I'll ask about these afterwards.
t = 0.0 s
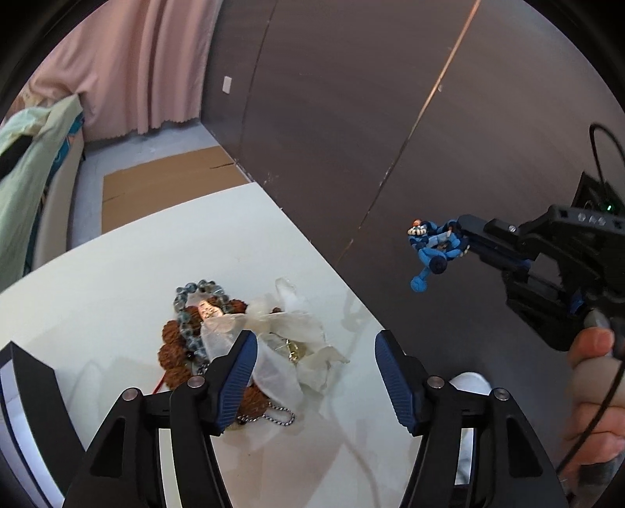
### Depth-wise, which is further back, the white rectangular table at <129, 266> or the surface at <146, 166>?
The surface at <146, 166>

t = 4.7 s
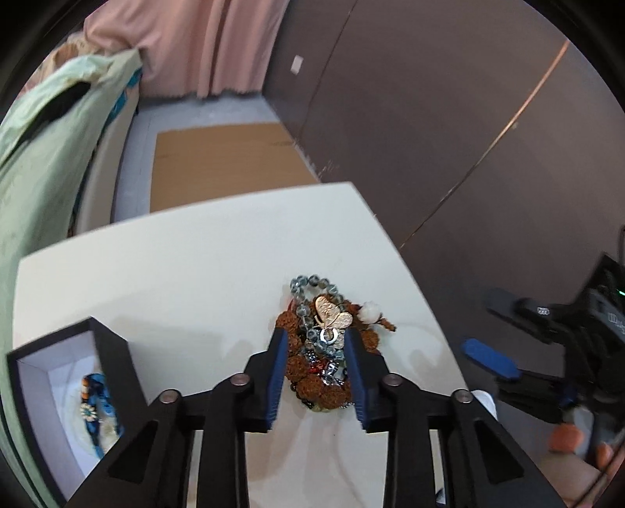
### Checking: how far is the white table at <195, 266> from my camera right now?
About 0.184 m

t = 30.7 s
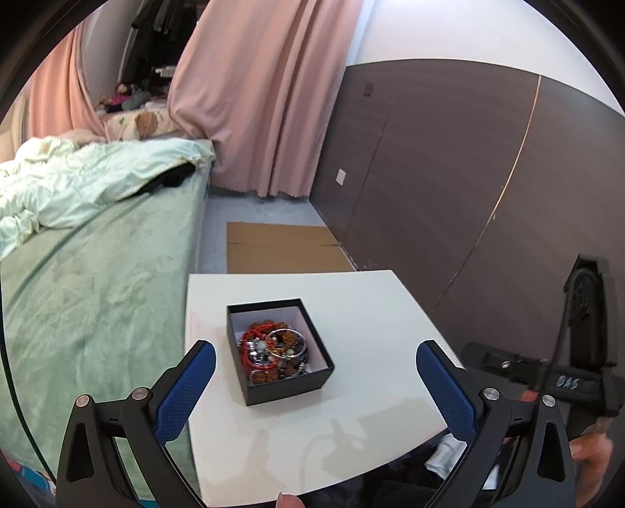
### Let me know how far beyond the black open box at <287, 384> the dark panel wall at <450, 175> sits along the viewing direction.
About 0.478 m

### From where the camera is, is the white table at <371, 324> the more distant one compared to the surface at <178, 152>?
No

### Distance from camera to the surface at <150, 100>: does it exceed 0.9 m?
Yes

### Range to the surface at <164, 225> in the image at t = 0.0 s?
About 0.201 m

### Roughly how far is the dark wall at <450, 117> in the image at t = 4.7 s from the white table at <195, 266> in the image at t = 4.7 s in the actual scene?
About 0.599 m

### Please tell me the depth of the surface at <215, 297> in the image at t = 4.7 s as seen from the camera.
About 0.178 m

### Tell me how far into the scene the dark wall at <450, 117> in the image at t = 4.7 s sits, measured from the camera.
About 0.417 m

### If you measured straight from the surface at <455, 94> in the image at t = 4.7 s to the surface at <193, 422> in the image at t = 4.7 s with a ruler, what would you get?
About 0.671 m

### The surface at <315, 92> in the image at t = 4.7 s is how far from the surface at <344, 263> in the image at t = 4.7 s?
About 0.952 m

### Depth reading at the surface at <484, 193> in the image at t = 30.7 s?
About 0.597 m

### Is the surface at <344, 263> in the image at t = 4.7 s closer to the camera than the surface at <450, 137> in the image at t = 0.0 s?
Yes

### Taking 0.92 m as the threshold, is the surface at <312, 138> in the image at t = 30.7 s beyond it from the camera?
Yes

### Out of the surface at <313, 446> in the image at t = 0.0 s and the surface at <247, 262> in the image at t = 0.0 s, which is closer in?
The surface at <313, 446> in the image at t = 0.0 s

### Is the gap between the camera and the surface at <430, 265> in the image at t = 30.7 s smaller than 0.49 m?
No

